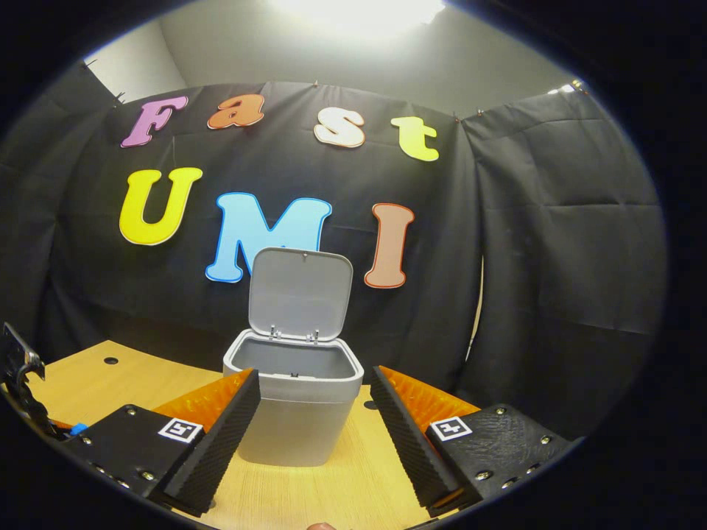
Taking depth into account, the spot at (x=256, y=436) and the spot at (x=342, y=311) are 12.3 inches apart.
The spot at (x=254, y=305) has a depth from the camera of 16.4 inches.
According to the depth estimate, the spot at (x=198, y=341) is 23.1 inches from the camera.
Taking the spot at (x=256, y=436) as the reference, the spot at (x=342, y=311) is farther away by 8.4 inches.
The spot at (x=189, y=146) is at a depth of 22.2 inches.
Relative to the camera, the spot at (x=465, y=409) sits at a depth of 3.4 inches.
